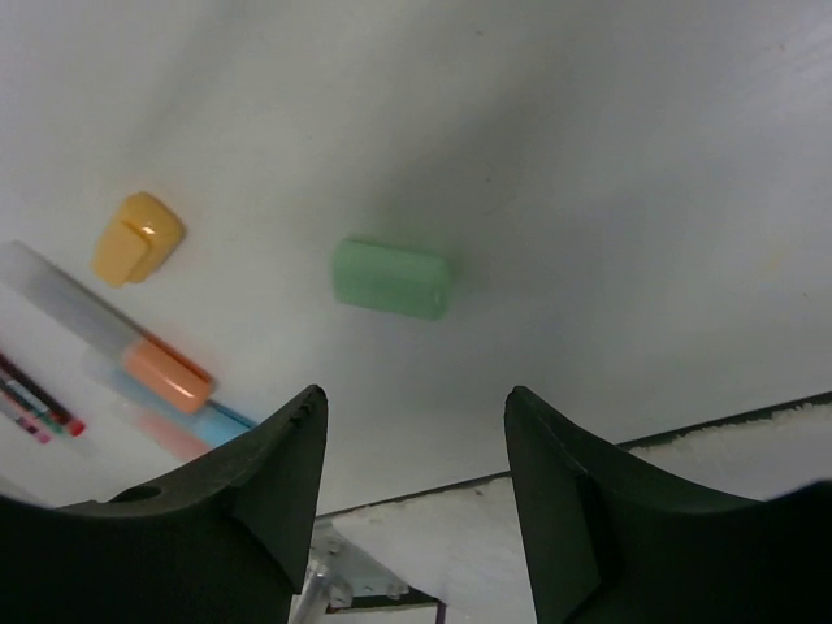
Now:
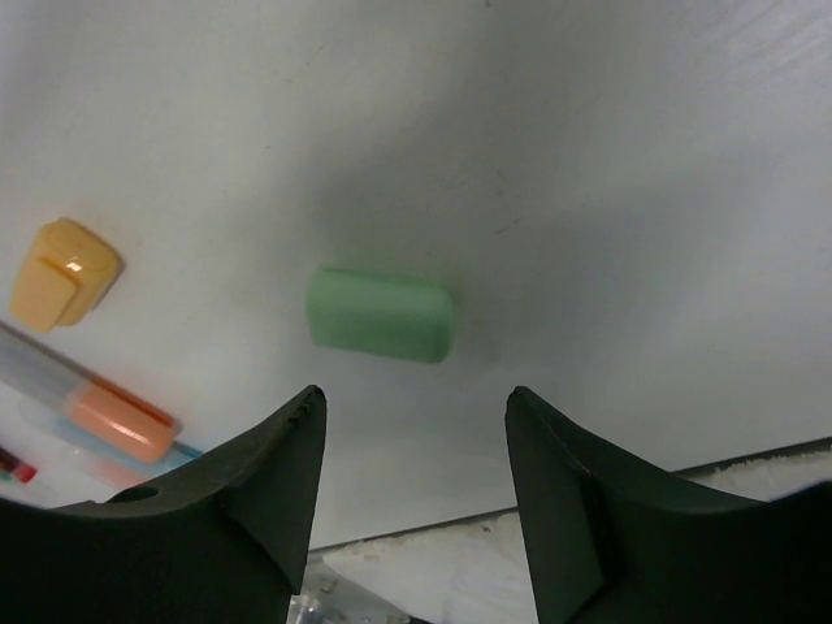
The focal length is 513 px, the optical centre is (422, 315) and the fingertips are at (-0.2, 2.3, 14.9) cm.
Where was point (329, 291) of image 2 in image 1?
[350, 259]
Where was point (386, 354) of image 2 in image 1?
[394, 310]
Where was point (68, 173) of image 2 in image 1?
[151, 155]
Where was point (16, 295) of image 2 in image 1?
[97, 253]
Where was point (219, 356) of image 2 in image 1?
[255, 317]
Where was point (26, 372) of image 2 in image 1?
[94, 325]
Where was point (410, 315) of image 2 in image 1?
[415, 277]
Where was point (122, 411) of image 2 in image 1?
[170, 366]
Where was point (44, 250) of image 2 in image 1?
[127, 215]
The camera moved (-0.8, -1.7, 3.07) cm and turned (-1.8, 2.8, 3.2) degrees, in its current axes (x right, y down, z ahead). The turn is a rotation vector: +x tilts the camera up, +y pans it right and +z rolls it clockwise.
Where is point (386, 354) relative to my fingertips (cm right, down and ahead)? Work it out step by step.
Same point in image 1: (394, 310)
Lens distortion: small
Corrected for the turn = (394, 310) rotated by (1.8, -2.8, -3.2) degrees = (368, 296)
Disparity in y = 296 - 354 = -58 px
Pixels from centre = 296 - 315 = -19 px
Depth = (focal length · move down - pixels from centre · move ahead) / disparity = (513 · (-1.7) - (-19) · 3.07) / (-58) = (-872.1 - (-58.33)) / (-58) = -813.77 / (-58) = 14.0 cm
Right of the camera = (x - centre x) · depth / focal length = (386 - 422) · 14.0 / 513 = -1.0 cm
Down from the camera = (y - centre y) · depth / focal length = (354 - 315) · 14.0 / 513 = 1.1 cm
Offset = (right, down, depth) - fingertips = (-1.0, 1.1, 14.0) - (-0.2, 2.3, 14.9) = (-0.8, -1.2, -0.9) cm
Between the fingers? maybe
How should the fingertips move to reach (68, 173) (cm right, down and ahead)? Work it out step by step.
Same point in image 1: (151, 155)
Lens distortion: small
Corrected for the turn = (151, 155) rotated by (1.8, -2.8, -3.2) degrees = (106, 149)
Disparity in x = 106 - 68 = 38 px
Pixels from centre = 106 - 422 = -316 px
Depth = (focal length · move right - pixels from centre · move ahead) / disparity = (513 · (-0.8) - (-316) · 3.07) / 38 = (-410.4 - (-970.12)) / 38 = 559.72 / 38 = 14.7 cm
Right of the camera ≈ -10.3 cm
Down from the camera ≈ -4.1 cm
Offset = (right, down, depth) - fingertips = (-10.3, -4.1, 14.7) - (-0.2, 2.3, 14.9) = (-10.1, -6.4, -0.2) cm
Between the fingers? no
